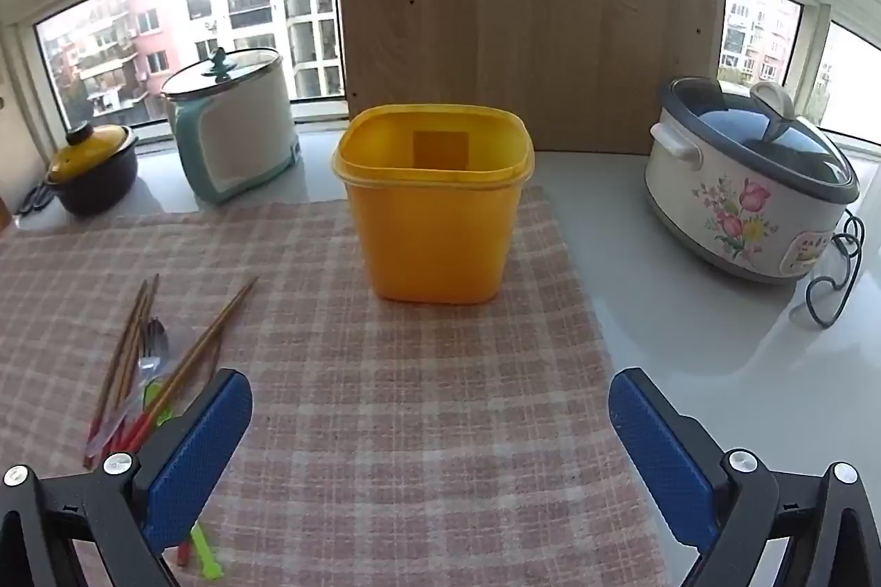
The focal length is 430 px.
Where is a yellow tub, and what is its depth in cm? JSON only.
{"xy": [436, 203], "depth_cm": 28.9}
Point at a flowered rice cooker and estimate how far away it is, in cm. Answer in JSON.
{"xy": [751, 183], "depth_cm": 31.0}
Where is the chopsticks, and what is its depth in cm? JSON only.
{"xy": [188, 365], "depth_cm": 31.3}
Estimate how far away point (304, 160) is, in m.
0.576
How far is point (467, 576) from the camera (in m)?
0.205
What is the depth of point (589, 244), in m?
0.438
